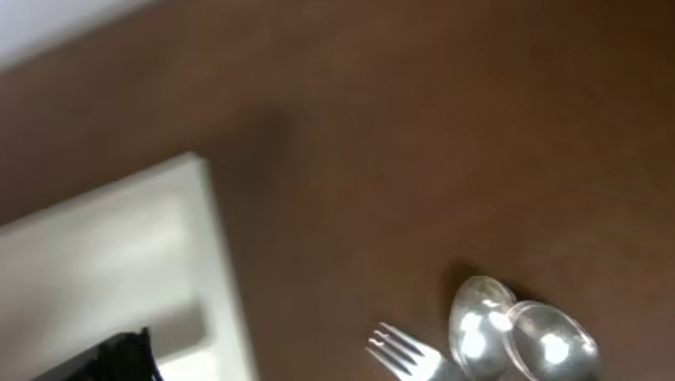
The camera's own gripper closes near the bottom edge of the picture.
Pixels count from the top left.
The metal spoon at (548, 342) is positioned to the gripper's right.
The horizontal and vertical correction to target the fork is eight millimetres right and one hundred ninety-two millimetres down.
Along the gripper's pointing direction, the fork lies ahead of the fingertips by one hundred eighty-five millimetres.
The forward distance from the fingertips along the approach axis to the metal spoon at (548, 342) is one hundred ninety-one millimetres.
